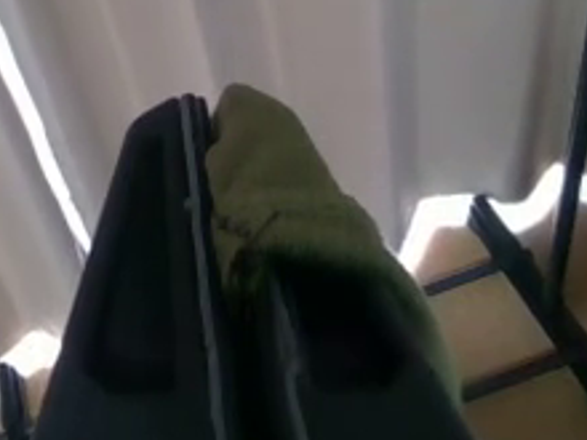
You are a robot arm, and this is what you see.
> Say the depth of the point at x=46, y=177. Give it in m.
1.01
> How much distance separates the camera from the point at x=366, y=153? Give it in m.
1.19
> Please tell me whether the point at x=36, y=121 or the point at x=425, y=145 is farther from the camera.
point at x=425, y=145
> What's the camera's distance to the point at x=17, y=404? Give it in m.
1.23
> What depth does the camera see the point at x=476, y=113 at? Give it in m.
1.24
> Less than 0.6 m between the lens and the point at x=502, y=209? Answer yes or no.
No.
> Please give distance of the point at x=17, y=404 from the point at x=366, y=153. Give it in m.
0.61
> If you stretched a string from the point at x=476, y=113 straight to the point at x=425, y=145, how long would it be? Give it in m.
0.08
